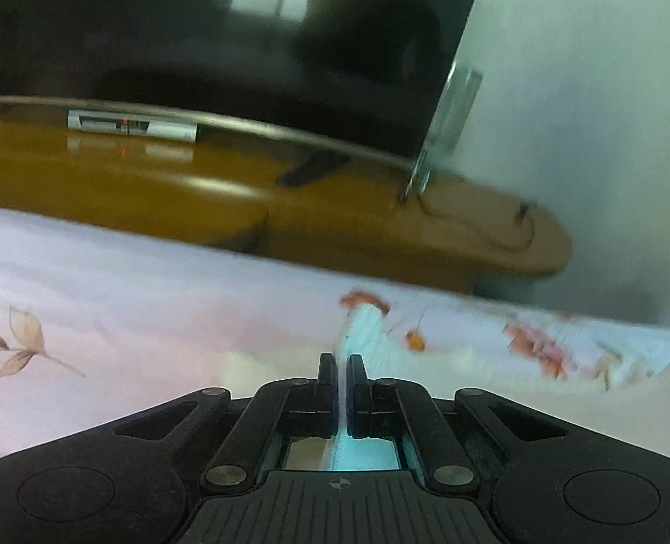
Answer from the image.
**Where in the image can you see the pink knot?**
Pink knot not found

**Give a pixel on a white wall, and its distance along the optical axis in metres.**
(599,94), 0.80 m

**Guess how far the set-top box is from the lens. (in metres) A rough figure will do. Digits only.**
0.59

